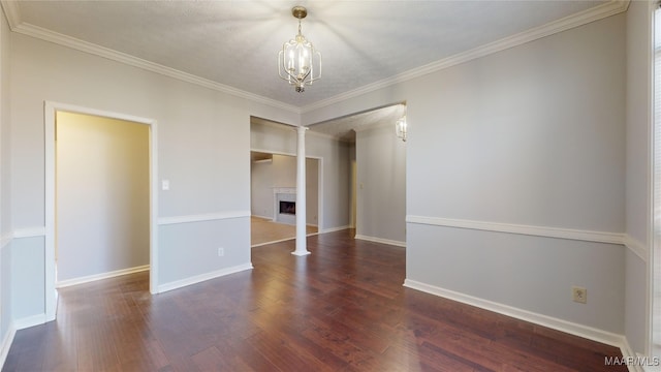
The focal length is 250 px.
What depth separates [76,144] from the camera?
340 centimetres

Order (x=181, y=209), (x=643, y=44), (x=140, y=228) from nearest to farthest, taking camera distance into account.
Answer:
(x=643, y=44)
(x=181, y=209)
(x=140, y=228)

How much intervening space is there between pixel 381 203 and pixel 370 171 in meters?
0.83

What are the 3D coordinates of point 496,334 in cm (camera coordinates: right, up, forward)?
(143, -128, 219)

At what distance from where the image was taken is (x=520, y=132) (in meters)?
2.46

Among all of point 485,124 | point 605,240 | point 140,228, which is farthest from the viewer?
point 140,228

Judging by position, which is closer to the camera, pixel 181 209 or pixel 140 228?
pixel 181 209

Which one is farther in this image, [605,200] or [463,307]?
[463,307]

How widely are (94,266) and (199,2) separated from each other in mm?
3645

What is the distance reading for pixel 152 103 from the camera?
303 cm

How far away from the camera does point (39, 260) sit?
2.36 m

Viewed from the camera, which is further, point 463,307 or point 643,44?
point 463,307

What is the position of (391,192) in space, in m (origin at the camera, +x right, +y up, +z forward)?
(1.41, -0.15, 5.84)

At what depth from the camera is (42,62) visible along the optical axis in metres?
2.38

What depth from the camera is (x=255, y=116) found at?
4055 mm

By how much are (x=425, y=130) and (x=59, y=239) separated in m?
4.82

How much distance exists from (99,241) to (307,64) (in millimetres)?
3762

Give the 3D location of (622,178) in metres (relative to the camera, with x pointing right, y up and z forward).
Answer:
(2.30, 0.06, 2.01)

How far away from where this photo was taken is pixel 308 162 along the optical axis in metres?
8.24

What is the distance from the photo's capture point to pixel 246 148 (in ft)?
12.9

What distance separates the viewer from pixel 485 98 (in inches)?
105

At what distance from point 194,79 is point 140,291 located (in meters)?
2.73

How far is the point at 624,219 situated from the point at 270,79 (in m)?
3.78
